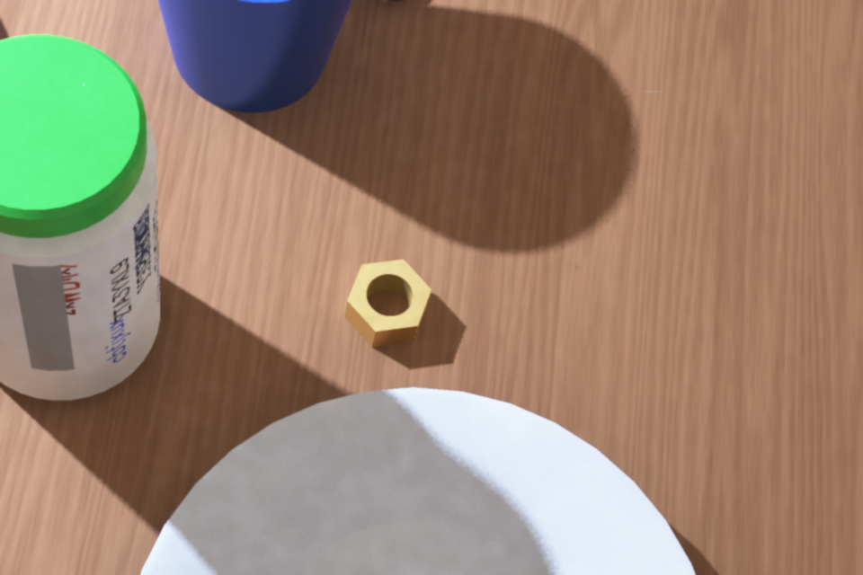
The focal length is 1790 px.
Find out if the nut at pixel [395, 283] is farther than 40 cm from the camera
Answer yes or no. yes
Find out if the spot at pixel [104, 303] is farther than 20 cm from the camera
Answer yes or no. yes
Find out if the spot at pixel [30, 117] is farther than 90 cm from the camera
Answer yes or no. no
